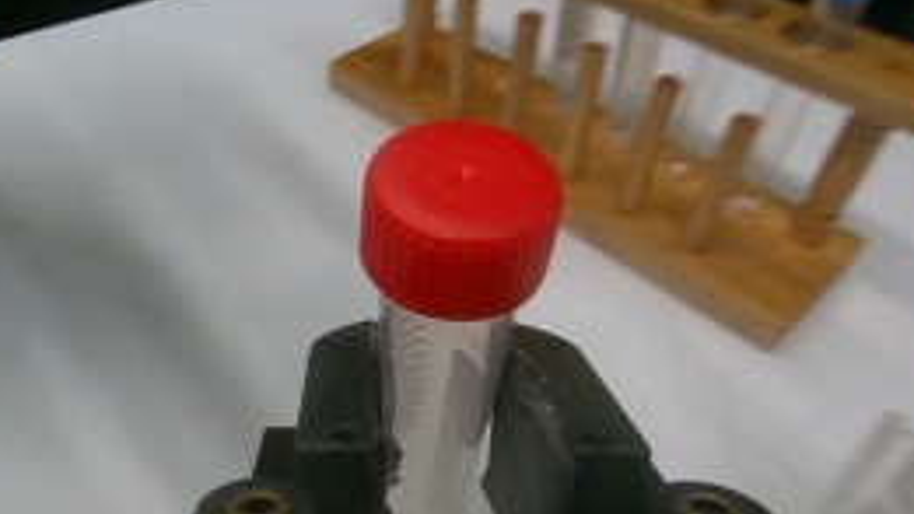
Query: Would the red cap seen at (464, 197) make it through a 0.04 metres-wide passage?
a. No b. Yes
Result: b.
